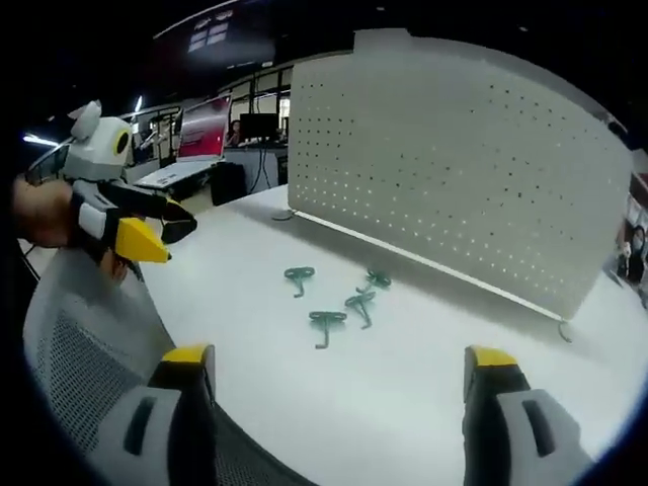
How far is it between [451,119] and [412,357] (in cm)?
33.5

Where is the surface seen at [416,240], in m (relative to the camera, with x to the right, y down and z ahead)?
(0.146, -0.015, 0.372)

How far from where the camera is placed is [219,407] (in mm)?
140

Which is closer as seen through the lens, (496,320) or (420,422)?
(420,422)

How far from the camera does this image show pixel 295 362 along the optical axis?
0.202 m

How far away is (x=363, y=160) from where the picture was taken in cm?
36.5

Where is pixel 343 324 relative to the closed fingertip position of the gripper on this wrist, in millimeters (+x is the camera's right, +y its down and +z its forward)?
(-3, 39, 126)

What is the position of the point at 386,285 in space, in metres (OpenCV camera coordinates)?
(0.075, 0.055, 0.317)

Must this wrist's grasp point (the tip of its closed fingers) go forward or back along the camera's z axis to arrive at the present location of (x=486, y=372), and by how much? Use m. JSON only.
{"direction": "back", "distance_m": 0.063}

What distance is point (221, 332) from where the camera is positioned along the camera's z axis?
0.220m

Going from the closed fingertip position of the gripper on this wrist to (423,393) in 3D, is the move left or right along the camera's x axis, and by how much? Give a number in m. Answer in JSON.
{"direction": "right", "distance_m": 0.079}

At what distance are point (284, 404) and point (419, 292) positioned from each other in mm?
249

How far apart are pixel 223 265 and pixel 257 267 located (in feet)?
0.214

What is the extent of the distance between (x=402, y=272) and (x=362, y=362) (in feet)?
0.608

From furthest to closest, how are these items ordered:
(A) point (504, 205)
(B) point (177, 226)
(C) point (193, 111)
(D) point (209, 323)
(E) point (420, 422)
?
(C) point (193, 111), (B) point (177, 226), (A) point (504, 205), (D) point (209, 323), (E) point (420, 422)

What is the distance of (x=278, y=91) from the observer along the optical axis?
3605 millimetres

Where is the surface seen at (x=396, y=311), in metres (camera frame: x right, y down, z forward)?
(0.081, 0.086, 0.276)

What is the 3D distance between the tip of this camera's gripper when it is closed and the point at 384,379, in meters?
0.109

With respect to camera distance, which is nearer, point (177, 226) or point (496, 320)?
point (496, 320)

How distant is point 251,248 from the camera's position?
382mm

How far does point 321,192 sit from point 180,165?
2.056 feet

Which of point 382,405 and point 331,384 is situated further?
point 331,384

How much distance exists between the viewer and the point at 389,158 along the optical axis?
13.26 inches

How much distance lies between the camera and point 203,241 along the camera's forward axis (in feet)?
1.279

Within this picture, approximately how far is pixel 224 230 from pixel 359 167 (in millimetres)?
322

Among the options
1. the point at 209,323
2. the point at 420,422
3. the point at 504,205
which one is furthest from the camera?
the point at 504,205

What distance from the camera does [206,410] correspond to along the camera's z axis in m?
0.051
